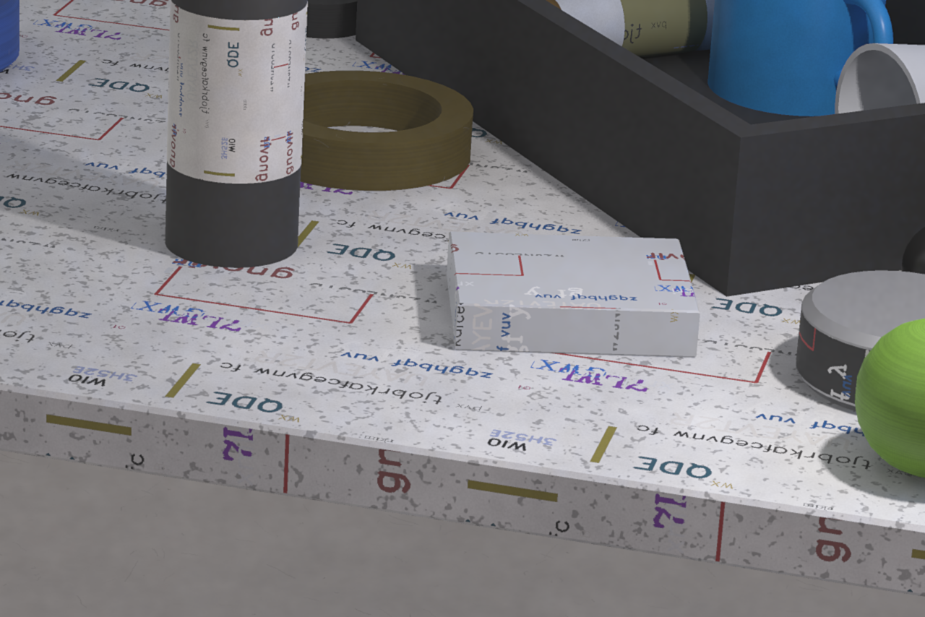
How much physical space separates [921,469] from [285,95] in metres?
0.342

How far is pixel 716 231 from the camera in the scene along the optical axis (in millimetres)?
1529

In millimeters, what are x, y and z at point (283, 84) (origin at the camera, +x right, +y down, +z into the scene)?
(-78, -98, 1505)

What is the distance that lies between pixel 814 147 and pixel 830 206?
0.032 meters

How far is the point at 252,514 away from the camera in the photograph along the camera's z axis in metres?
2.948

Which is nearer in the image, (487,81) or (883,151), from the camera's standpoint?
(883,151)

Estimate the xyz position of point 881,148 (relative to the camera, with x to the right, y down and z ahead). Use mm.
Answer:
(187, -71, 1539)

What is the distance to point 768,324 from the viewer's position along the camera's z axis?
1502 millimetres

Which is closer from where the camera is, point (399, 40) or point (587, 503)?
point (587, 503)

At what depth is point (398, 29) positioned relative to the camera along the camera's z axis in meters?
1.789

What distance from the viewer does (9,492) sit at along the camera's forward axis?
9.721 ft

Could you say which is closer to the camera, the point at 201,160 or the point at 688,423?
the point at 688,423

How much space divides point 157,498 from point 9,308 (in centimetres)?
150.7

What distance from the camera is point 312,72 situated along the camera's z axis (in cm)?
178.4

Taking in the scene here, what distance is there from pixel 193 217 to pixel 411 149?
0.143m

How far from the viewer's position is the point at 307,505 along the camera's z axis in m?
2.971

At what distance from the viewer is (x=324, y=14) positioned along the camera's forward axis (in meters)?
1.831
